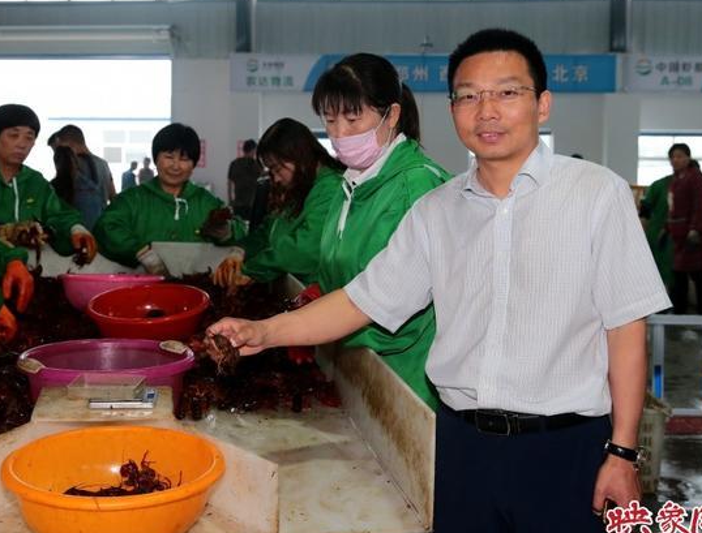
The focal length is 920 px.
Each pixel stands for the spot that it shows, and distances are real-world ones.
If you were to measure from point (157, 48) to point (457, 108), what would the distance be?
15972 millimetres

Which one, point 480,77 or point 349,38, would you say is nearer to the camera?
point 480,77

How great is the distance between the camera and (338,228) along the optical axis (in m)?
2.67

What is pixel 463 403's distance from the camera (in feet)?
6.09

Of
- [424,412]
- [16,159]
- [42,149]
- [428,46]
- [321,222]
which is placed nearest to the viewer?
[424,412]

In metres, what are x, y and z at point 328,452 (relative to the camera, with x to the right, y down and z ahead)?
(-0.05, 0.42, 2.08)

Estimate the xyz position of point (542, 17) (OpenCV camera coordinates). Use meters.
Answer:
(3.40, -4.43, 16.45)

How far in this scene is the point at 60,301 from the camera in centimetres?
328

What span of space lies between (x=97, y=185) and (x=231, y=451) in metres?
5.83

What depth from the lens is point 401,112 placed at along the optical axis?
262 centimetres

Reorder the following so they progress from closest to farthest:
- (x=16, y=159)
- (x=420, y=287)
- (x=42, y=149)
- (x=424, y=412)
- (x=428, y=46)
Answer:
(x=424, y=412), (x=420, y=287), (x=16, y=159), (x=428, y=46), (x=42, y=149)

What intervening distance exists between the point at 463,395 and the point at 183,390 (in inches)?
30.0

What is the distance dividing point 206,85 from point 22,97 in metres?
3.55

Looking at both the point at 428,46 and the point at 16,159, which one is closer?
the point at 16,159

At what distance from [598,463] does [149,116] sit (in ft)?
54.2

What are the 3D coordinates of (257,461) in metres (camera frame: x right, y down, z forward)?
(-0.18, 0.37, 1.73)

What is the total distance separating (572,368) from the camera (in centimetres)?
177

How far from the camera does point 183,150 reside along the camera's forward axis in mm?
4293

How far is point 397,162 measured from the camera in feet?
8.22

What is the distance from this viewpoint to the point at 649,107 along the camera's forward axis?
58.9 feet

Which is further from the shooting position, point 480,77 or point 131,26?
point 131,26

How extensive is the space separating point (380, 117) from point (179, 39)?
1505 centimetres

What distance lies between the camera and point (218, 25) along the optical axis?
16711 mm
